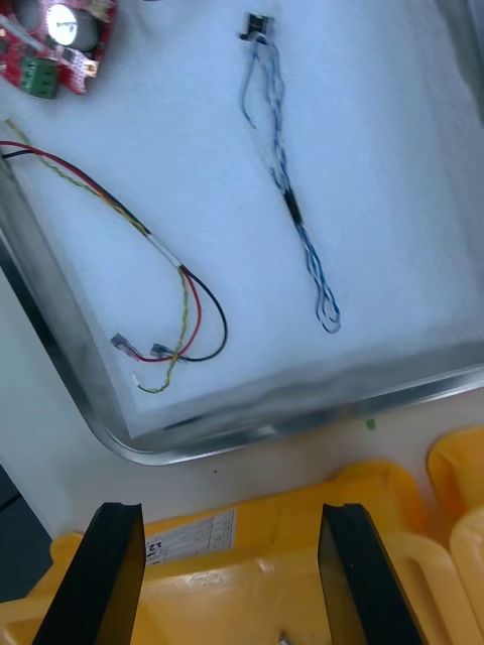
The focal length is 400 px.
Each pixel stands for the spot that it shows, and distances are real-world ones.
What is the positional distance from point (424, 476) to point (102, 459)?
0.221 m

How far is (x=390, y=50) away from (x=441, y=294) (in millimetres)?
118

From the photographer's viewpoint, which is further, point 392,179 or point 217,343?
point 217,343

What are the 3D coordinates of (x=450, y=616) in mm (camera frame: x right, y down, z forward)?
(107, 145, 194)

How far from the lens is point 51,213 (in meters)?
0.234

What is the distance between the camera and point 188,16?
18.8 centimetres

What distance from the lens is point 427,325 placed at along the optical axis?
0.212 meters

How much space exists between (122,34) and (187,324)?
0.503 feet

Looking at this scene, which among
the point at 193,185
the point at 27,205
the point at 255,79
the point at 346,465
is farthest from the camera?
the point at 346,465

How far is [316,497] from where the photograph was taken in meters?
0.250

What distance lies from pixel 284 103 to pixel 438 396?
162mm

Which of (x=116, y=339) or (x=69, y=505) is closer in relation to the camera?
(x=116, y=339)

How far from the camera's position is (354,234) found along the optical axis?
0.206 metres

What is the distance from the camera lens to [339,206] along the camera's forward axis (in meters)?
0.203

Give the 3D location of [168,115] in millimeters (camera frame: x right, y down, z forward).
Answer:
(-33, -107, 204)

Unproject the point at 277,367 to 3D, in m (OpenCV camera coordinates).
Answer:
(0.026, 0.027, 0.236)

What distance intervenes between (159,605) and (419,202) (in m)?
0.357

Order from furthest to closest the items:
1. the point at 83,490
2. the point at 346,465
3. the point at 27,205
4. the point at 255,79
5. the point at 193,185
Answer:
1. the point at 83,490
2. the point at 346,465
3. the point at 27,205
4. the point at 193,185
5. the point at 255,79

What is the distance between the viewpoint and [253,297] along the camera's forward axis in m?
0.226

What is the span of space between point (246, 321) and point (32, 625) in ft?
0.851

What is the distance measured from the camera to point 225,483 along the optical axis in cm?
27.8

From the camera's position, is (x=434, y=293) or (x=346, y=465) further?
(x=346, y=465)

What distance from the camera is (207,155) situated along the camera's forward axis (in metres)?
0.207
